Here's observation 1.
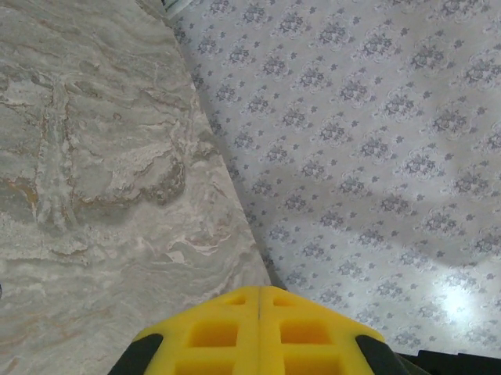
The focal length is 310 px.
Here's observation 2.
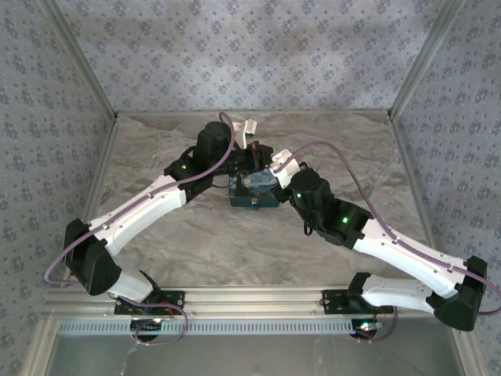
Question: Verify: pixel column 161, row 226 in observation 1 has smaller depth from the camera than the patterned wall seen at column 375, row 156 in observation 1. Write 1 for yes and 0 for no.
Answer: 1

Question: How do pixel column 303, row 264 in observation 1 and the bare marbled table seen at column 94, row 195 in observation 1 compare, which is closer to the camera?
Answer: the bare marbled table seen at column 94, row 195 in observation 1

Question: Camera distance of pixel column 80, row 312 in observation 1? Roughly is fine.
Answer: It's 13 inches away.

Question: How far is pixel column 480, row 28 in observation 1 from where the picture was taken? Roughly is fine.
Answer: The camera is 19 inches from pixel column 480, row 28 in observation 1.

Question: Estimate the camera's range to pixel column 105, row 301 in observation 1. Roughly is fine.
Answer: 15 inches.

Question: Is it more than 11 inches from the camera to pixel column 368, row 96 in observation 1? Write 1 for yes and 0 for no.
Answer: 1

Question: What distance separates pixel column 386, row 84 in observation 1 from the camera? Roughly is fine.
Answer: Close to 22 inches.

